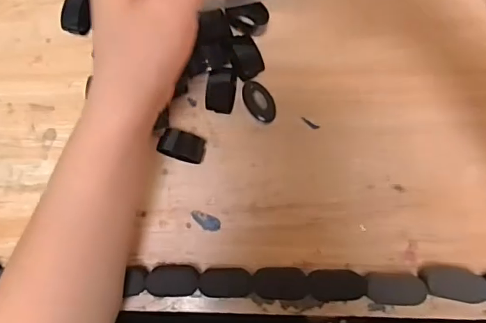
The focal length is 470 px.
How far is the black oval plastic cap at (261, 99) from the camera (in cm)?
34.5
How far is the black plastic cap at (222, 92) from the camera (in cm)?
34.8
